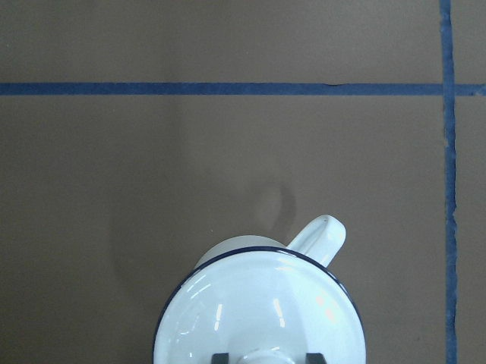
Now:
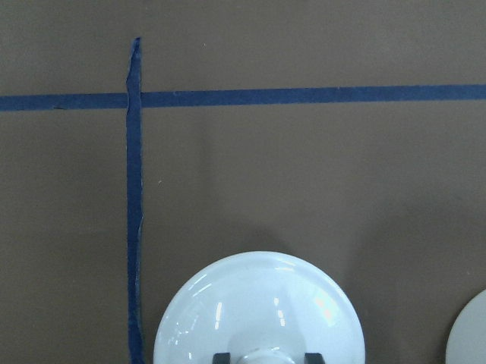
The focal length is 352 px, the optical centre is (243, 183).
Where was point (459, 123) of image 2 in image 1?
[210, 114]
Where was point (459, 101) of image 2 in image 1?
[211, 96]
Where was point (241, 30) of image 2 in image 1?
[38, 35]
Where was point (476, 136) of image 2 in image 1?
[223, 124]
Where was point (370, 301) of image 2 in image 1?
[133, 250]
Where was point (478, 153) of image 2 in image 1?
[224, 138]
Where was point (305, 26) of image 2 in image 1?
[90, 33]
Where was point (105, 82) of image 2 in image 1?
out of view
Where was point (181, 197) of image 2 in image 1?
out of view
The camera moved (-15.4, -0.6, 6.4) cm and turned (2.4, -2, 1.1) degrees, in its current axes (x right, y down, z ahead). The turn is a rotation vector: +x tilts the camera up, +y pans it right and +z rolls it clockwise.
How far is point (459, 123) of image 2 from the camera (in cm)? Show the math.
Match in image 1: (210, 114)
Lens distortion: small
Corrected for the turn = (210, 114) rotated by (-2.4, 2, -1.1) degrees = (221, 130)
Shift in x = 221 - 459 = -238 px
Pixels from centre = 221 - 243 = -22 px
Depth = (focal length * move right - pixels from centre * move ahead) / shift = (352 * (-15.4) - (-22) * 6.4) / (-238) = (-5420.8 - (-140.8)) / (-238) = -5280 / (-238) = 22.2 cm
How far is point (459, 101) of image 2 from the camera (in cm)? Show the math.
Match in image 1: (211, 96)
Lens distortion: small
Corrected for the turn = (211, 96) rotated by (-2.4, 2, -1.1) degrees = (222, 112)
Shift in x = 222 - 459 = -237 px
Pixels from centre = 222 - 243 = -21 px
Depth = (focal length * move right - pixels from centre * move ahead) / shift = (352 * (-15.4) - (-21) * 6.4) / (-237) = (-5420.8 - (-134.4)) / (-237) = -5286.4 / (-237) = 22.3 cm
